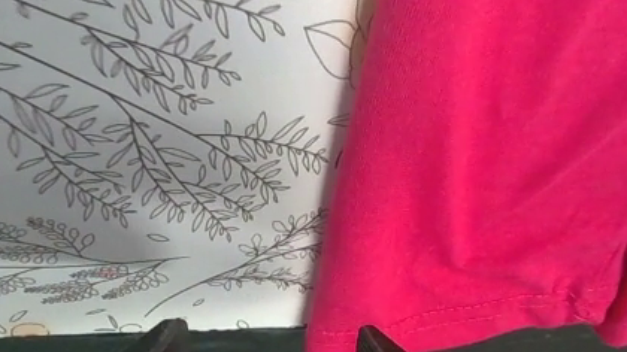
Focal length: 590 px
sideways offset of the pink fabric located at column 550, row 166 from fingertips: right by 76 mm
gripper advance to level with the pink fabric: 39 mm
